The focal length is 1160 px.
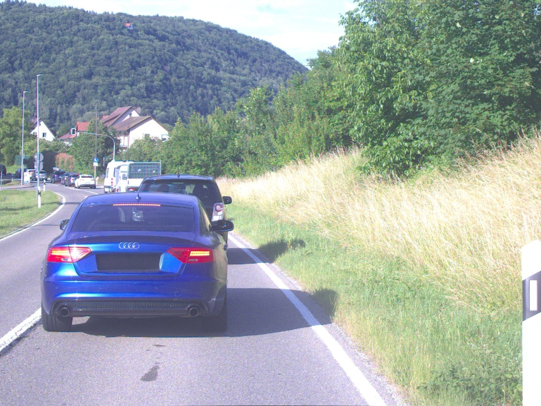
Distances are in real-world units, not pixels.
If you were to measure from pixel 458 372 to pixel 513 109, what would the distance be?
66.0ft

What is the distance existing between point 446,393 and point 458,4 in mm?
21749

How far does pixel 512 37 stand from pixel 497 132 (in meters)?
2.30

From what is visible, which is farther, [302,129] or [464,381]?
[302,129]

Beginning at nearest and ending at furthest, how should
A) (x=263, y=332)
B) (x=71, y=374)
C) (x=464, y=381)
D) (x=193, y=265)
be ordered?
(x=464, y=381) < (x=71, y=374) < (x=193, y=265) < (x=263, y=332)

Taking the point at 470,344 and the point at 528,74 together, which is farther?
the point at 528,74

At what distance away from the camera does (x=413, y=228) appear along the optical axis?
68.8ft

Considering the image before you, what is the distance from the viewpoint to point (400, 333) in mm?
10871

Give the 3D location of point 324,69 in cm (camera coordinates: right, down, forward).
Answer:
(327, -798, 6992)

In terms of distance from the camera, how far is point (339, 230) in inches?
1101

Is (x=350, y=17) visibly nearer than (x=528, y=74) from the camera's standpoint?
No

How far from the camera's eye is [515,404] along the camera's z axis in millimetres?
7668

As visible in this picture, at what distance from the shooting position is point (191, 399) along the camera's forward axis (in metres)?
8.18

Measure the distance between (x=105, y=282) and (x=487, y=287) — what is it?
4959mm

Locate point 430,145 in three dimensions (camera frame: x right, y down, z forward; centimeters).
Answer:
(481, -171, 3484)

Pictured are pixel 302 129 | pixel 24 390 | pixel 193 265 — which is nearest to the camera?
pixel 24 390

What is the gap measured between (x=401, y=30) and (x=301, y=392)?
28214 mm

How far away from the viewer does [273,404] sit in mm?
8023

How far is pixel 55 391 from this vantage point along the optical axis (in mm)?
8389

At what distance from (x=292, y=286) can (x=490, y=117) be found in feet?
38.2

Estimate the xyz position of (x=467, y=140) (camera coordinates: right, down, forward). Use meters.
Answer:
(4.67, -1.48, 27.42)

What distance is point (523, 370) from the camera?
781cm

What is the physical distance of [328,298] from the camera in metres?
14.8
